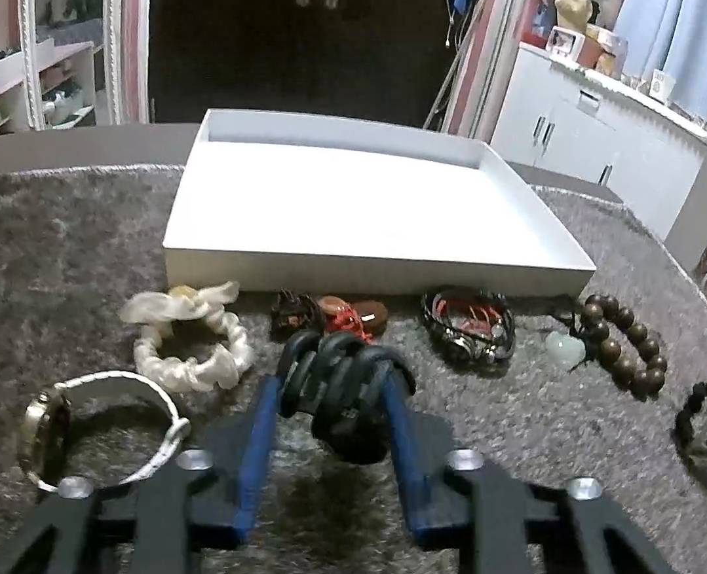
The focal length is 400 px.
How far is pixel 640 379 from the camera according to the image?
24.1 centimetres

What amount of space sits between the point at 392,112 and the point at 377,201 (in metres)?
1.667

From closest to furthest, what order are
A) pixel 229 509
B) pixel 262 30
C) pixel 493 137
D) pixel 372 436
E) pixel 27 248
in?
1. pixel 229 509
2. pixel 372 436
3. pixel 27 248
4. pixel 262 30
5. pixel 493 137

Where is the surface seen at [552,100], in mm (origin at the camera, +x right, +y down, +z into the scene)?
(741, -682, 1252)

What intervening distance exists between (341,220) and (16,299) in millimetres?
250

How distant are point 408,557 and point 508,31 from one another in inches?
70.45

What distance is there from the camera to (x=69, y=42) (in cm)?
128.1

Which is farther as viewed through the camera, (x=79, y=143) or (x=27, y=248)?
(x=79, y=143)

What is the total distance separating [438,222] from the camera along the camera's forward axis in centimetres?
35.4

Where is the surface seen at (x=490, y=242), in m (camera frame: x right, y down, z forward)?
(0.124, -0.040, 0.350)

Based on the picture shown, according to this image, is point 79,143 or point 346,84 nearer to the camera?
point 79,143

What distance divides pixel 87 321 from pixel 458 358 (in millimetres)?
224

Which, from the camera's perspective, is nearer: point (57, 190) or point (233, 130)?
point (57, 190)

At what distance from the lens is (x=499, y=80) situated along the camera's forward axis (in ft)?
4.892

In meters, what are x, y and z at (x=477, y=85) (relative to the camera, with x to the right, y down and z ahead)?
(0.571, -0.901, 1.602)

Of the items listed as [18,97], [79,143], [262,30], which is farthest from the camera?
[262,30]

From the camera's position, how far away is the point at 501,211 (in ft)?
1.324

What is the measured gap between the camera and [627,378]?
246 millimetres

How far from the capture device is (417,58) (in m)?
1.651

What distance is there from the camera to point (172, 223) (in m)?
0.227

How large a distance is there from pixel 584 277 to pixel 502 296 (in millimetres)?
94

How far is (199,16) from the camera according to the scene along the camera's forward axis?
4.411ft

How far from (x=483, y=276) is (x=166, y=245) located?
0.671 feet
